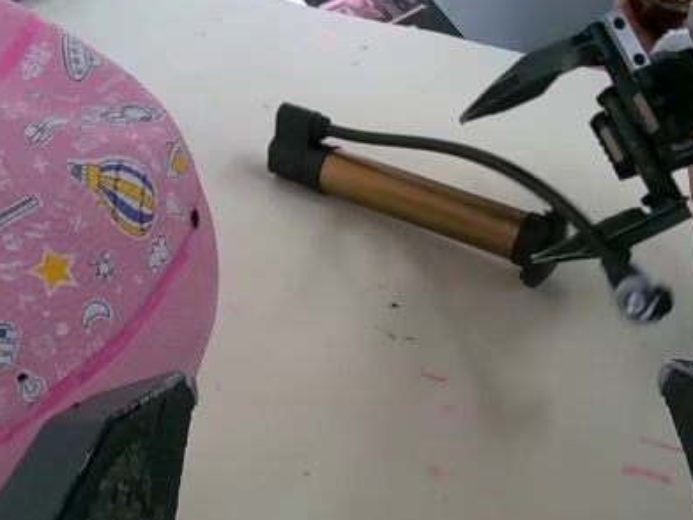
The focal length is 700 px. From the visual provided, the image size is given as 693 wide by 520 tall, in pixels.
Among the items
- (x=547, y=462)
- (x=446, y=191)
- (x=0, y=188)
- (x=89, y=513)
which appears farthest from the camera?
(x=446, y=191)

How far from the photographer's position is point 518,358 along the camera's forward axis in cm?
32.7

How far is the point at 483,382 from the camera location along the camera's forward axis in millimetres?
310

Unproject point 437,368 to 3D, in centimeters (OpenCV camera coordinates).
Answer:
(4.1, 4.9, 31.4)

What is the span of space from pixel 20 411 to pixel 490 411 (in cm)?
19.7

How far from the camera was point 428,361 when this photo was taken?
317 mm

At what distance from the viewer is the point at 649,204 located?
1.092ft

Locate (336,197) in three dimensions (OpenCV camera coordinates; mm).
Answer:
(-5, -37, 425)

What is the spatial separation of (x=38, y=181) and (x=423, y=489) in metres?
0.17

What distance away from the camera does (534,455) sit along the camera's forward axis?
0.28 meters

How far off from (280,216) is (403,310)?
0.10 meters

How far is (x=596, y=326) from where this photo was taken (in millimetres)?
353

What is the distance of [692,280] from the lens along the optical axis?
15.42 inches

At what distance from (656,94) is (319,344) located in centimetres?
18.9

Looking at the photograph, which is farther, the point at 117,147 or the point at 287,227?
the point at 287,227

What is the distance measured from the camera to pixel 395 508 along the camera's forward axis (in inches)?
9.76

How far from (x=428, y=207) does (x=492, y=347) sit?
0.10 metres

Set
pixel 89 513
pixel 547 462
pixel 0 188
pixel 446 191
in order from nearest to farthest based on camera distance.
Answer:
pixel 89 513 < pixel 0 188 < pixel 547 462 < pixel 446 191

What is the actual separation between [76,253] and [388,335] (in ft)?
0.63

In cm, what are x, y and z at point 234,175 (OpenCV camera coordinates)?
(-6.7, -5.0, 43.3)

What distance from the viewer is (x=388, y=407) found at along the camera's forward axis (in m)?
0.29

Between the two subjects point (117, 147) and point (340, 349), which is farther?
point (340, 349)

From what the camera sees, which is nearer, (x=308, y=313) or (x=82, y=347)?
(x=82, y=347)
